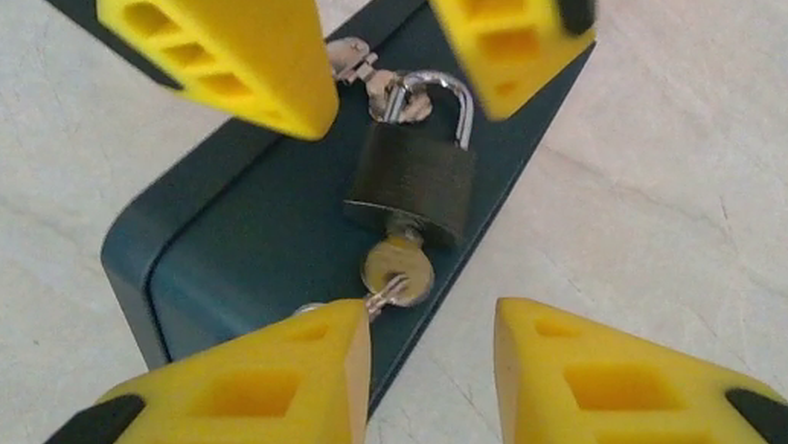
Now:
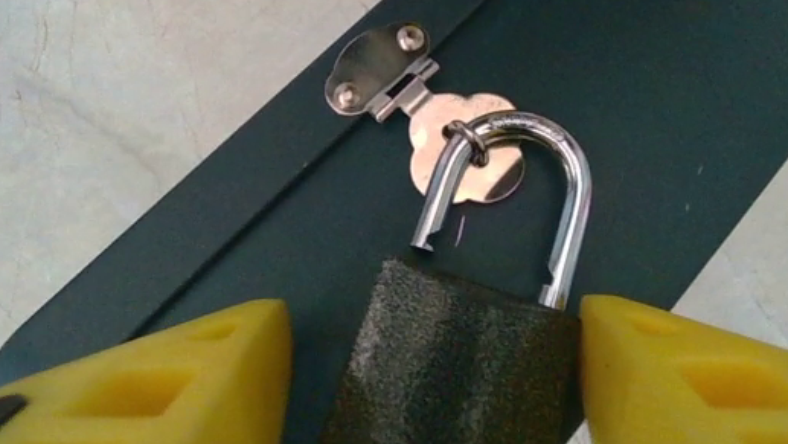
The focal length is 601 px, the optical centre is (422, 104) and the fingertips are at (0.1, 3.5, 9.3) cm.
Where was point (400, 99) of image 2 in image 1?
[359, 73]
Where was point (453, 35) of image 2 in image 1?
[379, 45]
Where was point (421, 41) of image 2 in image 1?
[364, 47]
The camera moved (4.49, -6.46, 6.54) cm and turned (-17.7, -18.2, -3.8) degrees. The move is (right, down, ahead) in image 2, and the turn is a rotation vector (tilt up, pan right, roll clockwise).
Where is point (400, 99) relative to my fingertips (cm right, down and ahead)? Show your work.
Same point in image 1: (359, 73)
Lens distortion: small
Without the rotation = (359, 73) rotated by (17.7, 18.2, 3.8) degrees = (565, -124)
Parallax in y = -124 - 99 = -223 px
Pixels from centre = -124 - 104 = -228 px
Depth = (focal length * move down - pixels from centre * move ahead) / parallax = (601 * (-6.46) - (-228) * 6.54) / (-223) = (-3882.46 - (-1491.12)) / (-223) = -2391.34 / (-223) = 10.7 cm
Right of the camera = (x - centre x) * depth / focal length = (400 - 422) * 10.7 / 601 = -0.4 cm
Down from the camera = (y - centre y) * depth / focal length = (99 - 104) * 10.7 / 601 = -0.1 cm
From the fingertips = (right, down, depth) - fingertips = (-0.4, -0.1, 10.7) - (0.1, 3.5, 9.3) = (-0.5, -3.6, 1.4) cm
Is that point where the fingertips would close? no
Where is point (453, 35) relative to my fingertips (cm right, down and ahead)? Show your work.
Same point in image 1: (379, 45)
Lens distortion: small
Without the rotation = (379, 45) rotated by (17.7, 18.2, 3.8) degrees = (591, -158)
Parallax in y = -158 - 35 = -193 px
Pixels from centre = -158 - 104 = -262 px
Depth = (focal length * move down - pixels from centre * move ahead) / parallax = (601 * (-6.46) - (-262) * 6.54) / (-193) = (-3882.46 - (-1713.48)) / (-193) = -2168.98 / (-193) = 11.2 cm
Right of the camera = (x - centre x) * depth / focal length = (453 - 422) * 11.2 / 601 = 0.6 cm
Down from the camera = (y - centre y) * depth / focal length = (35 - 104) * 11.2 / 601 = -1.3 cm
From the fingertips = (right, down, depth) - fingertips = (0.6, -1.3, 11.2) - (0.1, 3.5, 9.3) = (0.5, -4.8, 1.9) cm
Is that point where the fingertips would close? no
